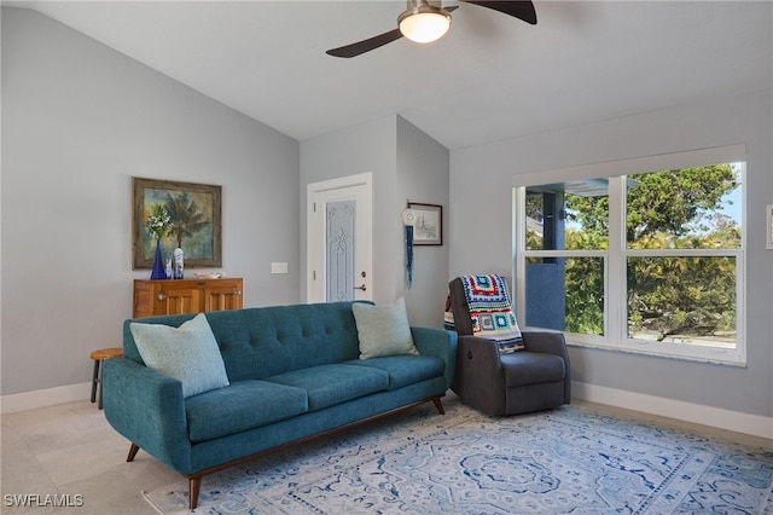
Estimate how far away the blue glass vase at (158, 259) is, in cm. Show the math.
Opposite edges: (158, 239), (158, 279)
Actual size ≈ 36.2 cm
Apparent size = 279 − 239 = 40 px
Focal length ≈ 500 px
Distance from the camera = focal length × actual size / apparent size = 500 × 36.2 / 40 = 452.5 cm
